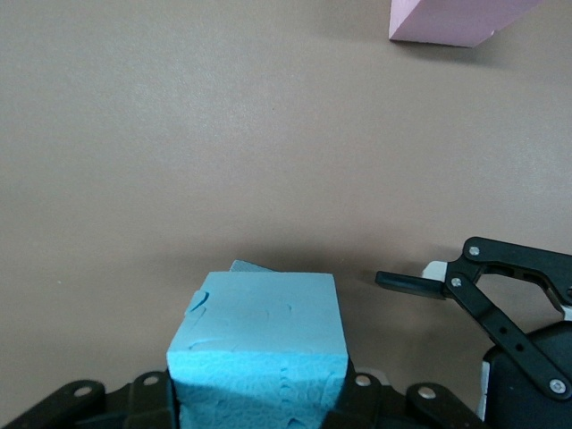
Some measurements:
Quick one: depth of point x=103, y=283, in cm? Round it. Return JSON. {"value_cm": 23}
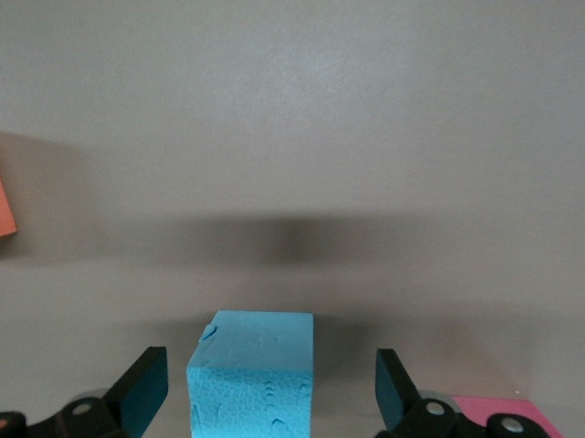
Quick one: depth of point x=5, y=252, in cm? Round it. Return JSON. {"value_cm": 21}
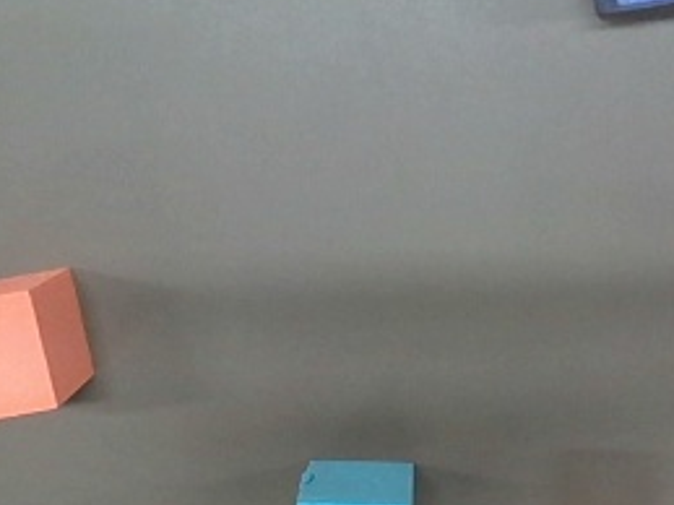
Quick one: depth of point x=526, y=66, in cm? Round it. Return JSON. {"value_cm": 53}
